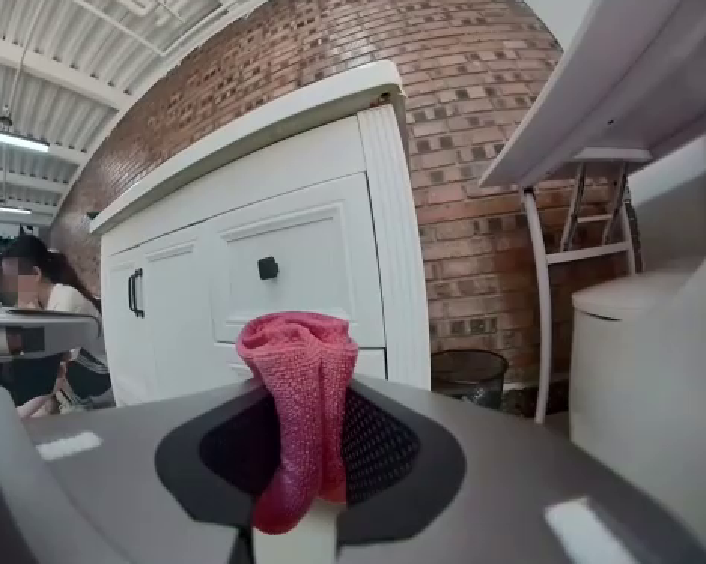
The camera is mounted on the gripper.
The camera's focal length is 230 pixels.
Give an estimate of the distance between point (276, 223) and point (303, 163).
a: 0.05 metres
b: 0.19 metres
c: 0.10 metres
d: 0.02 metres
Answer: c: 0.10 metres
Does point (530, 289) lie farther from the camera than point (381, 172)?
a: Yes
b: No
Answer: a: Yes
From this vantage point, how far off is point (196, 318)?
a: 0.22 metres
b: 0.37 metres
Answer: b: 0.37 metres
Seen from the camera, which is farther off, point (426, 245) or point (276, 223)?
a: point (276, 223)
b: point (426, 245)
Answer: b: point (426, 245)
